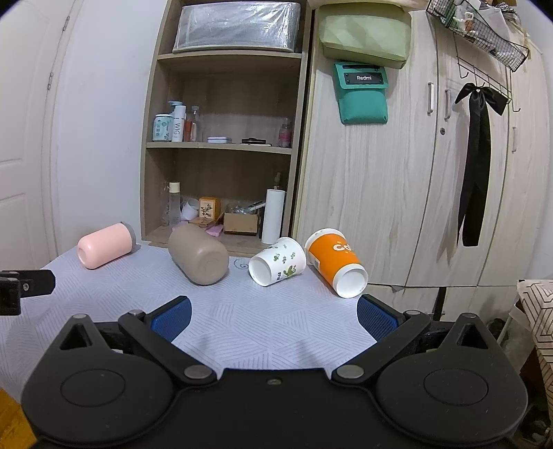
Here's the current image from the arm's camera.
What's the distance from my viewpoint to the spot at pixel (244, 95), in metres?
Roughly 0.880 metres.
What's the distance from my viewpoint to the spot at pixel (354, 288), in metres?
Roughly 0.401 metres.
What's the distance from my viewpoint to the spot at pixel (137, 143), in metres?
Roughly 1.003 metres.
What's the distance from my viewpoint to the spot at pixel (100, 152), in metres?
Roughly 1.009 metres.
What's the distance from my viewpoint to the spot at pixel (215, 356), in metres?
Roughly 0.248 metres.
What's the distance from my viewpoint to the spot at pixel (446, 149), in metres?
Roughly 0.602 metres.
